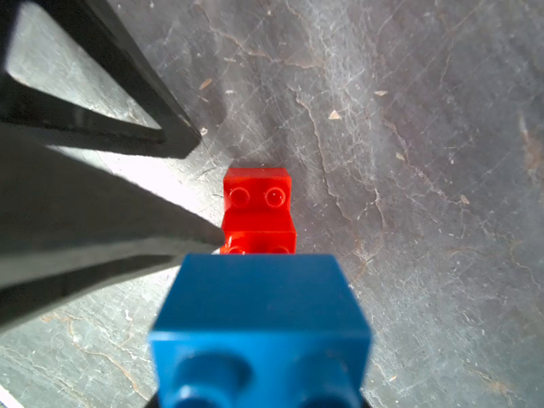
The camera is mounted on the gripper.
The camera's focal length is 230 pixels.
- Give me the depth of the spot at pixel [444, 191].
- 13.7 cm
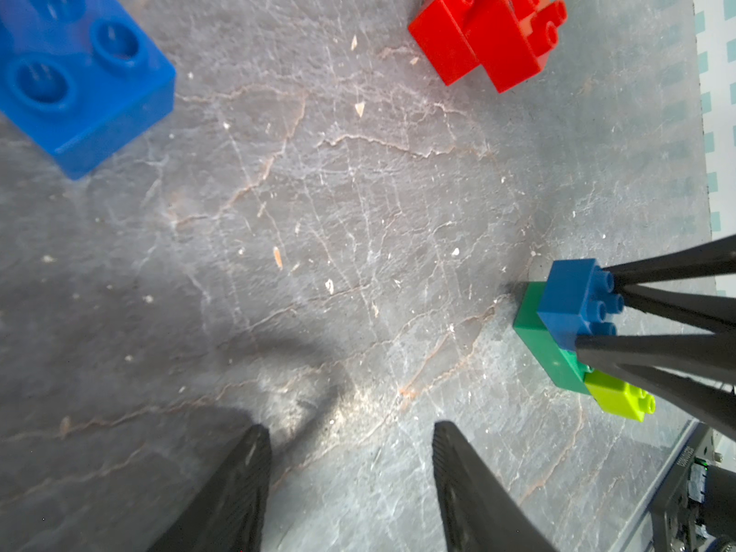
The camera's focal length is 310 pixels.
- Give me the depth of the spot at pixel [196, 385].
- 8.6 cm
